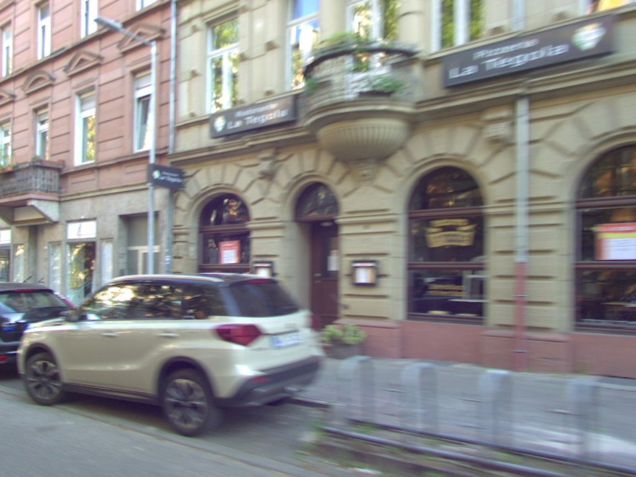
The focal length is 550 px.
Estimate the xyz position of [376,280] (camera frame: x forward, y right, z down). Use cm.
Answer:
(997, 103, 74)

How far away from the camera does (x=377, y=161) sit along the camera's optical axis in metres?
10.2

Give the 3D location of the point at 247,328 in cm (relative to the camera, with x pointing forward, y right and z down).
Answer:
(516, -67, 84)

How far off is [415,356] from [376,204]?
2696mm

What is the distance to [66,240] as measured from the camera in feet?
53.2

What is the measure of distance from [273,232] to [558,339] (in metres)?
5.68

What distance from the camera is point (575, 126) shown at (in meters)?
8.40

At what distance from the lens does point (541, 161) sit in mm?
8619

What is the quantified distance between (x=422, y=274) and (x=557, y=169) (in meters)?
3.59

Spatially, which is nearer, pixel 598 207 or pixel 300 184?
pixel 598 207

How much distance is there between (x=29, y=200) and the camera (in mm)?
15642

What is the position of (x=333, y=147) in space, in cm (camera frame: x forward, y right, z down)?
(1005, 27, -159)

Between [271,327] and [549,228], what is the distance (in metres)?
5.07

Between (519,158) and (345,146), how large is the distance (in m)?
2.78

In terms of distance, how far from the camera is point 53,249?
55.2ft

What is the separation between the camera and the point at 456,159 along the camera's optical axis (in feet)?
31.2

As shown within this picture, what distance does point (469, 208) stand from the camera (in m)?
11.4

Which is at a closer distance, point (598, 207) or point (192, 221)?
point (598, 207)

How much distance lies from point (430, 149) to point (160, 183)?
246 inches

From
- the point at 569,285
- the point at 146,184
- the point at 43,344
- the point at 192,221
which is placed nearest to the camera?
the point at 43,344

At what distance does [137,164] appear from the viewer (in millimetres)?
14236

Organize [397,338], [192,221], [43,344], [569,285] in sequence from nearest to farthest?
[43,344] < [569,285] < [397,338] < [192,221]
